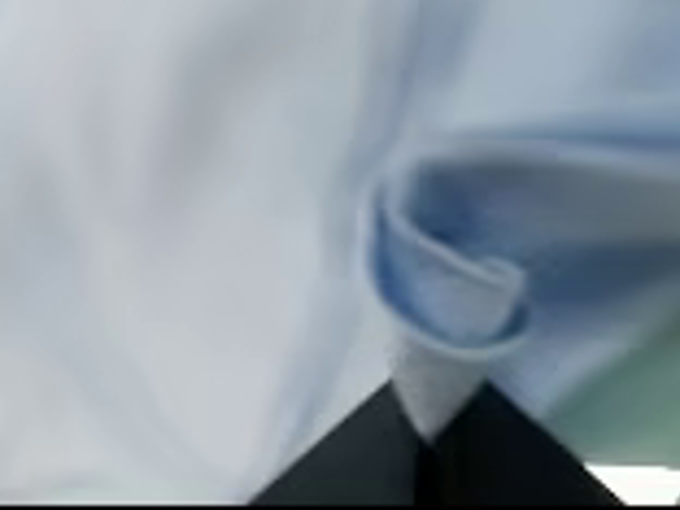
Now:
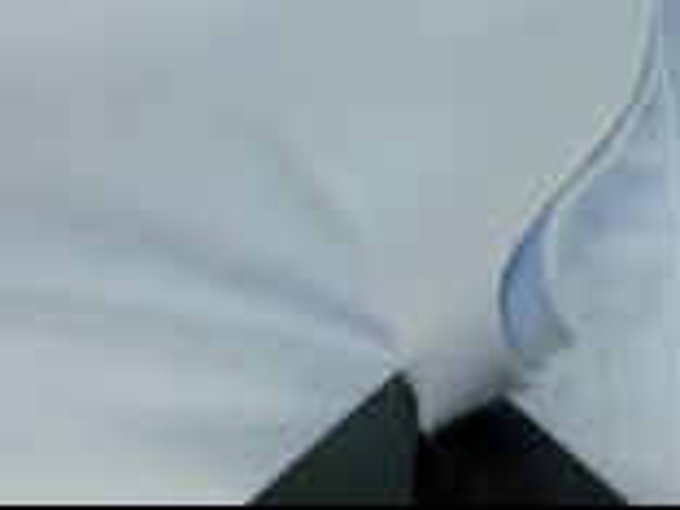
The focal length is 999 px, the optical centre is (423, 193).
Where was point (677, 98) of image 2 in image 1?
out of view
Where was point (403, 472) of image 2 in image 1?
on the gripper
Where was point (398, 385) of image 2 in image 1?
on the gripper
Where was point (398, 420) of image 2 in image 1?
on the gripper
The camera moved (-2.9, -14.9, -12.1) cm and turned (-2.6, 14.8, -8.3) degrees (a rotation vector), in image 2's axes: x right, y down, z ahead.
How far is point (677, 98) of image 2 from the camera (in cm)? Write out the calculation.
In image 1: out of view, so can't triangulate
Depth ≈ 20.8 cm
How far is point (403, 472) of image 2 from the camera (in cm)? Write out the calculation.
In image 1: it moves with the camera, so can't triangulate
Depth ≈ 14.2 cm
